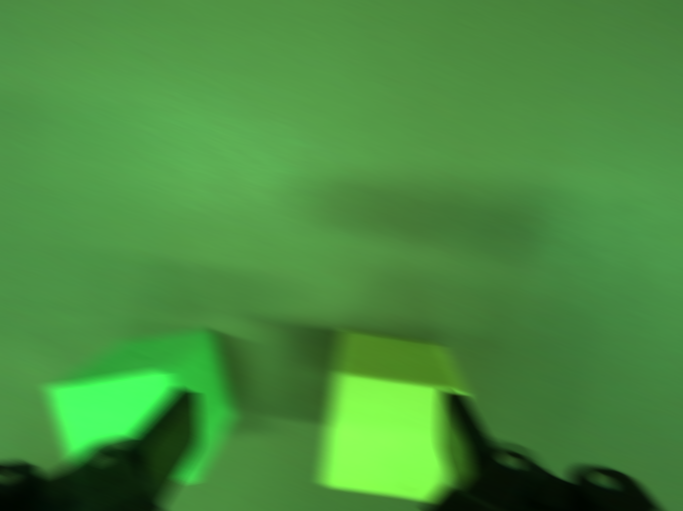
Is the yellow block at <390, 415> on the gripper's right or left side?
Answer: right
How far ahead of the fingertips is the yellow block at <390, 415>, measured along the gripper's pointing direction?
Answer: 3.2 centimetres
